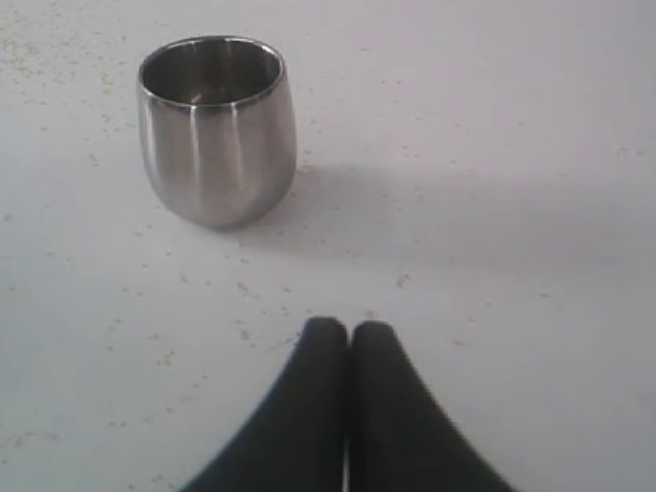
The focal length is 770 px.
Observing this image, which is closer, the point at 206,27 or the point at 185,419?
the point at 185,419

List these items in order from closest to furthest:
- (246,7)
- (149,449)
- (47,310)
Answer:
(149,449), (47,310), (246,7)

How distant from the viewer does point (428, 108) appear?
0.48 m

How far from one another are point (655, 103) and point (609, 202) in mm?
111

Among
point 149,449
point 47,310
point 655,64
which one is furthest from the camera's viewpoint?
point 655,64

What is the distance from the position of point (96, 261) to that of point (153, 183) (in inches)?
1.82

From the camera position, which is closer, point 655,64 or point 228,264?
point 228,264

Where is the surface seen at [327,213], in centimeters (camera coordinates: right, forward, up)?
(0.0, 40.2, 1.7)

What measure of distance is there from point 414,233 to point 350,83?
0.500 ft

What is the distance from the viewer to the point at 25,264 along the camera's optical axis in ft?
1.25

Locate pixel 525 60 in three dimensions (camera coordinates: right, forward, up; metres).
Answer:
(0.136, 0.518, 0.128)

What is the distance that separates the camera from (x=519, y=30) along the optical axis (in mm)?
549

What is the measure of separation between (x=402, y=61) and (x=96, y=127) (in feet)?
0.68

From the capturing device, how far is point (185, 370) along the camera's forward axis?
1.084 feet

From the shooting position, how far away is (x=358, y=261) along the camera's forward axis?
37.5cm

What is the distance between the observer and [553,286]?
0.36m

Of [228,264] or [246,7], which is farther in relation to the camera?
[246,7]

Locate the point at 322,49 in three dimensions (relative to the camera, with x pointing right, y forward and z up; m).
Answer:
(-0.004, 0.535, 0.139)

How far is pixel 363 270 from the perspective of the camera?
371mm

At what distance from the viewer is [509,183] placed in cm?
41.7

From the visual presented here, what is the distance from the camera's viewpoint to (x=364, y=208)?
1.328ft

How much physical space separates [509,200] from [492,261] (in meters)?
0.05

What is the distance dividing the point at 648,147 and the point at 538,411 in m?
0.20
